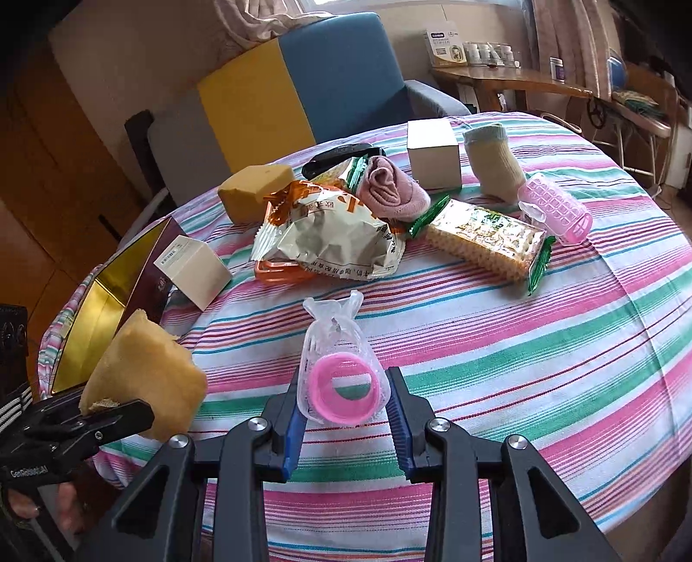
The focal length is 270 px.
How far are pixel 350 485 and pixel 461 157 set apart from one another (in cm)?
33.5

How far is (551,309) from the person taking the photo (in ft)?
0.427

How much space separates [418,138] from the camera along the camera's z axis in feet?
0.722

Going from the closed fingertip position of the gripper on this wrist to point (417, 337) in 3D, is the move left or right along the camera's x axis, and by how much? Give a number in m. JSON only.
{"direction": "right", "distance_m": 0.042}

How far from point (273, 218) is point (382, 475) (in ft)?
0.574

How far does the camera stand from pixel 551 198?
0.495ft

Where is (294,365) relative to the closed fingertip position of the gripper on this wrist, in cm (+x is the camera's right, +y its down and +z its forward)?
(-3.4, 0.3, 3.8)

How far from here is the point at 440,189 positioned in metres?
0.236

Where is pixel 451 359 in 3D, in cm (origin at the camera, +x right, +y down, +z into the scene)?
(5.9, 3.1, 13.8)

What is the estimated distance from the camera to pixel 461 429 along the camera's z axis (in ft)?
0.236

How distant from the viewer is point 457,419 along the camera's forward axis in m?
0.117

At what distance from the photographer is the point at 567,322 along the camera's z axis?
0.121 meters

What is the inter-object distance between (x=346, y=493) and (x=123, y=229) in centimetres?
167.2

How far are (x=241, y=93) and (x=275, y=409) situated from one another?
106.0 cm

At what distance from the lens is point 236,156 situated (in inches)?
33.93

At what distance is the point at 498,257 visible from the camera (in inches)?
5.93

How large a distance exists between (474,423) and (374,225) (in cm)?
13.1

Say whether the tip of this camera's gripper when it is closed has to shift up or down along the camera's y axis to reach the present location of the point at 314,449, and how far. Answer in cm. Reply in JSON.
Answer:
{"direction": "down", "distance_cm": 4.4}

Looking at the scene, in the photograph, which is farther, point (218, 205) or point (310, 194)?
point (218, 205)

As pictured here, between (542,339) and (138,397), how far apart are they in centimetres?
23.7

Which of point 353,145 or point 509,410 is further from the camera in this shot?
point 353,145

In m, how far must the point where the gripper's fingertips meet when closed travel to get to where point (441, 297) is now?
0.082

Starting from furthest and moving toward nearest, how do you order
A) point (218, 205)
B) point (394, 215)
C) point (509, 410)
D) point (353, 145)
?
point (218, 205)
point (353, 145)
point (394, 215)
point (509, 410)

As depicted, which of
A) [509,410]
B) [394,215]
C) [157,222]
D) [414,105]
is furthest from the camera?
[414,105]

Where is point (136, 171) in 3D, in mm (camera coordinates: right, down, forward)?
(-1261, -796, 1089)

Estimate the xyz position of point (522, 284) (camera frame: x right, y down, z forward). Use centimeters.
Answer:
(11.8, -1.3, 14.9)

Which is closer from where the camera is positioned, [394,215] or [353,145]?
[394,215]
